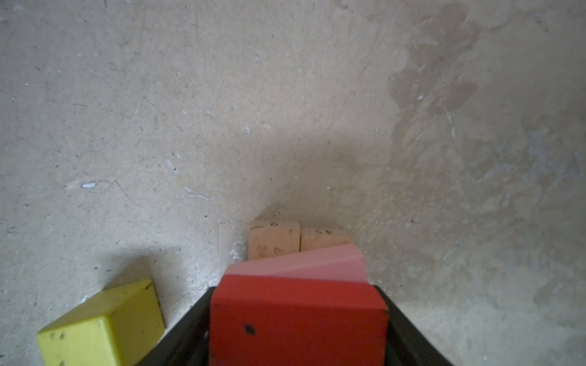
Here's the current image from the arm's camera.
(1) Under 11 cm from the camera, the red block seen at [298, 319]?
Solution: Yes.
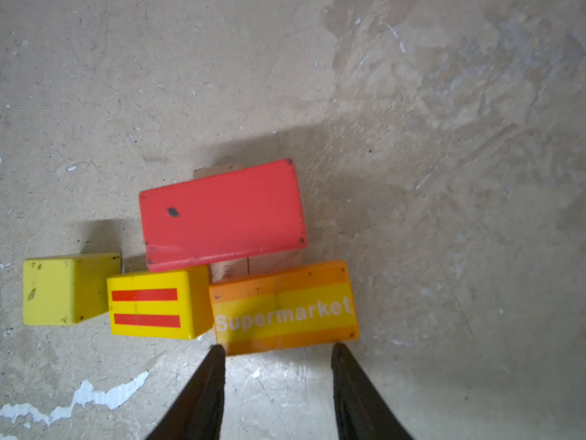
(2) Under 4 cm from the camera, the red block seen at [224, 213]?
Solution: No.
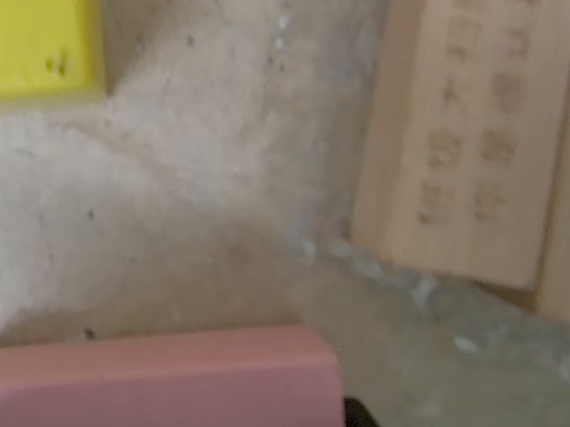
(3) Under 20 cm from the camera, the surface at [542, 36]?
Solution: Yes.
